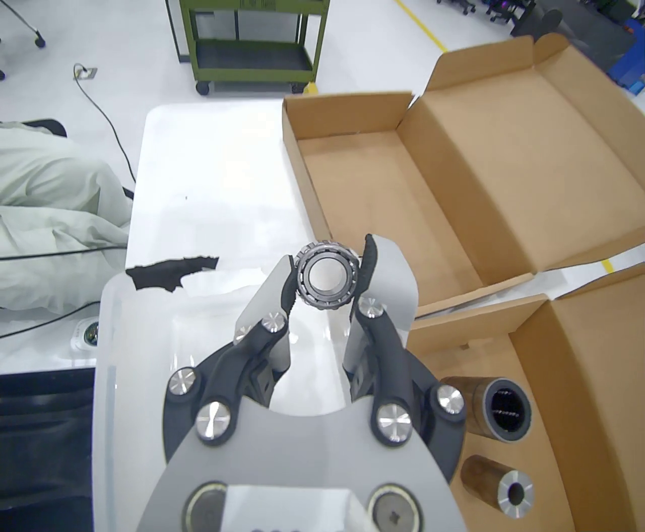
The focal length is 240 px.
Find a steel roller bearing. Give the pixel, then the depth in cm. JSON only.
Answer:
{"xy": [326, 280], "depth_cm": 12.6}

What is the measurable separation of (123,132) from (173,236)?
1206 millimetres

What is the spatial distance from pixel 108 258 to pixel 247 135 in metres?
0.360

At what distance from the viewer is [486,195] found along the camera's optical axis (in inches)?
11.54

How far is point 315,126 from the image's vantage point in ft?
1.205

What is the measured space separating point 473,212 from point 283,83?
1493 mm

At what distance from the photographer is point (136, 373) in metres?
0.227

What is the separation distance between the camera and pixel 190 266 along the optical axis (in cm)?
18.2

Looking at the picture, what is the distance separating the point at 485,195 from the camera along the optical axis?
0.294 metres

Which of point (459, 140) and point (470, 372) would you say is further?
point (459, 140)

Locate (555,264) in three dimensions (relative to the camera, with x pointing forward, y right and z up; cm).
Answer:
(25.0, 26.6, -1.1)

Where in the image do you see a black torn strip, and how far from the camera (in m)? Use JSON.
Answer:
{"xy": [172, 272], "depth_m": 0.183}

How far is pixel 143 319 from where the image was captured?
247mm

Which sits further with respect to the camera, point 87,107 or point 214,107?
point 87,107

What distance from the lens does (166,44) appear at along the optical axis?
1.428 metres

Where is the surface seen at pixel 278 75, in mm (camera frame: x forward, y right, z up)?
(1225, -197, 938)

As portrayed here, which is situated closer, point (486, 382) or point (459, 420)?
point (459, 420)

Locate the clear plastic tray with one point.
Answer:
[131, 328]

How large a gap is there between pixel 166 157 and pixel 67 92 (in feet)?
5.041

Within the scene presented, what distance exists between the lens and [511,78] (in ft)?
1.127
